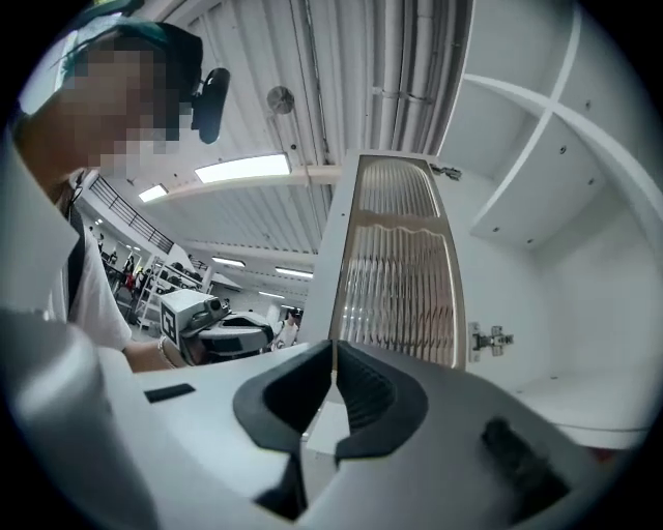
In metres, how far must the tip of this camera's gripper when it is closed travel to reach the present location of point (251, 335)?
0.125

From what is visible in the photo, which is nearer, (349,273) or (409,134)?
(349,273)

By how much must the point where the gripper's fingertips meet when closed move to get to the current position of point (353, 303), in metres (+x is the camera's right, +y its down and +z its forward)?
(0.039, 0.007, 0.132)

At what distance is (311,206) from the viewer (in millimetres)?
2102

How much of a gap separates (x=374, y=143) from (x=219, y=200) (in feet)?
8.036

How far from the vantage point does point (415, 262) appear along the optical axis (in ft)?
0.845

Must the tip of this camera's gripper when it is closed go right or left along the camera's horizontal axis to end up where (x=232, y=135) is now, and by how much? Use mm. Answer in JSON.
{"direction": "left", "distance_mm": 1042}

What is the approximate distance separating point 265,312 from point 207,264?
2.576 m

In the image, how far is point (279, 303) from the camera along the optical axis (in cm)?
531.0

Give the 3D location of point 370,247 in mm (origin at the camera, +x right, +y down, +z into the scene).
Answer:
(67, -32, 278)

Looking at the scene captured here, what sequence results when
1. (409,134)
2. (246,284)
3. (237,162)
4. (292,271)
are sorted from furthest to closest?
1. (246,284)
2. (292,271)
3. (237,162)
4. (409,134)

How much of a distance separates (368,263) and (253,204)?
2.515 meters

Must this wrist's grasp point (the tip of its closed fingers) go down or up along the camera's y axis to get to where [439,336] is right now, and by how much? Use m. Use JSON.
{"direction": "down", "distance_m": 0.056}

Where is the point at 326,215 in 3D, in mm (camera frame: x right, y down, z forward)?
(-96, -728, 2230)

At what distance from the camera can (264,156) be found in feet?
3.542

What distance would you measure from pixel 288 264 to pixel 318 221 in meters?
1.700

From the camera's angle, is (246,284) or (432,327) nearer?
(432,327)

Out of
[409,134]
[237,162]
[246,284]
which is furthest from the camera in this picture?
[246,284]

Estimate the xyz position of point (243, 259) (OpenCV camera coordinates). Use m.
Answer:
(-2.384, -0.166, 3.851)

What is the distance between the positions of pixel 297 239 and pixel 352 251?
280.6cm

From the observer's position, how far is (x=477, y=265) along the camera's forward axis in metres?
0.233

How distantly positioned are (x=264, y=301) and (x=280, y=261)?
2505mm

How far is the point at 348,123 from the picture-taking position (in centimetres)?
107.5

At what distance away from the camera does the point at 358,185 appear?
35.1 cm

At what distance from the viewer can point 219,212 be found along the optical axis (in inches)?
95.88

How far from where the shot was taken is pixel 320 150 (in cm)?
134.3

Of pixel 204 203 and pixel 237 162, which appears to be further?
pixel 204 203
